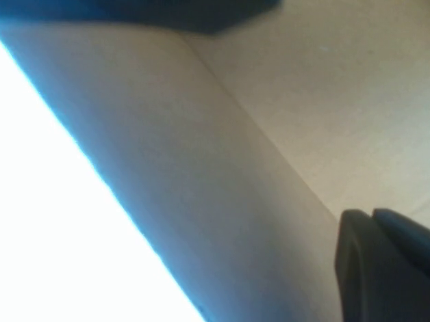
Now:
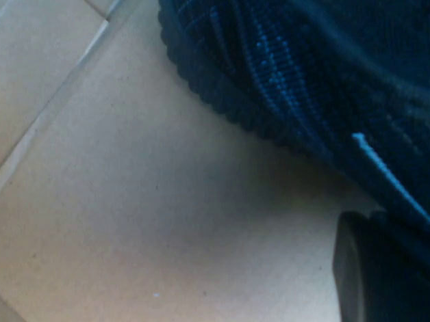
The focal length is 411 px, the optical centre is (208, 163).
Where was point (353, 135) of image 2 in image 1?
out of view
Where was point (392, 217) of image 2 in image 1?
on the gripper
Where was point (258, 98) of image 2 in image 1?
out of view
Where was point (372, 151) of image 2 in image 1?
out of view
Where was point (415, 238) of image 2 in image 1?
on the gripper
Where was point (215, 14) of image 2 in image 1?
out of view
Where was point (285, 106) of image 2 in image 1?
out of view
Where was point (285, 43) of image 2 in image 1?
out of view
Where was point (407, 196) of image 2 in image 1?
out of view
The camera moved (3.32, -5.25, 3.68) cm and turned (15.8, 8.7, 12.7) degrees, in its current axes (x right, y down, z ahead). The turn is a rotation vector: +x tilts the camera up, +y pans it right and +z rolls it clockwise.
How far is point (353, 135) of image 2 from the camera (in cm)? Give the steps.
Match in image 1: out of view, so can't triangulate
Depth by eye ~ 11.5 cm
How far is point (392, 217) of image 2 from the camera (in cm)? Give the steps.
Match in image 1: it moves with the camera, so can't triangulate
Depth by eye ~ 10.9 cm
